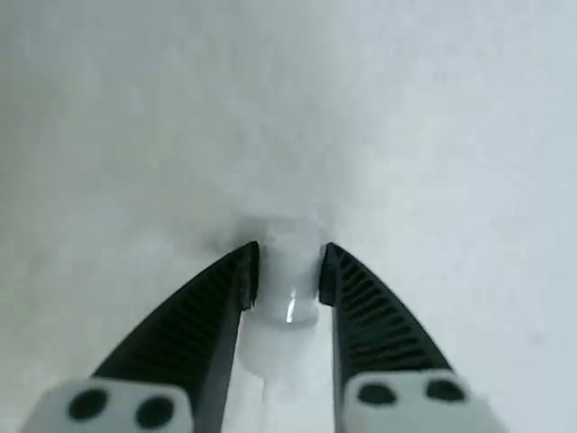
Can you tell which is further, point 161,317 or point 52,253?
point 52,253

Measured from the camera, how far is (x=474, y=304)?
0.154 meters

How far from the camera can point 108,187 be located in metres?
0.131

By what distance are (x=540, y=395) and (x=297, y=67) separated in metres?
0.165

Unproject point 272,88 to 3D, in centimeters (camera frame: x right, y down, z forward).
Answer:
(-0.7, -3.9, 12.4)

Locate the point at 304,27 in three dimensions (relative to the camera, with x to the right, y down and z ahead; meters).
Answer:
(0.003, -0.055, 0.118)

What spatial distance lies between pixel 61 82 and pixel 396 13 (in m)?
0.099

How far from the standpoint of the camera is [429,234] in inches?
5.61

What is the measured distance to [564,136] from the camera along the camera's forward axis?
0.132 metres

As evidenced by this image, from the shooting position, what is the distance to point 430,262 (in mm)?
147

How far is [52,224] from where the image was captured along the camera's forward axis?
0.439ft

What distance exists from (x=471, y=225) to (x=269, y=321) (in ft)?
0.255

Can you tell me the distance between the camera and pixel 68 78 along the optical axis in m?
0.119

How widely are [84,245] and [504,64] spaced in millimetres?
146

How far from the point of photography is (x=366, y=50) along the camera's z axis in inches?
4.75

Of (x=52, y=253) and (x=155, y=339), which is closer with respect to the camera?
(x=155, y=339)

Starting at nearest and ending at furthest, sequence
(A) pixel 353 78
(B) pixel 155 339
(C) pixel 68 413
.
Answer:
(C) pixel 68 413, (B) pixel 155 339, (A) pixel 353 78

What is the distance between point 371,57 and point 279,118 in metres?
0.033

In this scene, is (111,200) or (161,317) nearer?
(161,317)

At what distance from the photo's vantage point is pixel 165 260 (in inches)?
5.56

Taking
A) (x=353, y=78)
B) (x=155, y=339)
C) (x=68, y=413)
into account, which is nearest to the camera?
(x=68, y=413)

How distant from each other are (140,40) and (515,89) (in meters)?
0.114

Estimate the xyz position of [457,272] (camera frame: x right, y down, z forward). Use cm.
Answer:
(5.9, 2.0, 14.8)
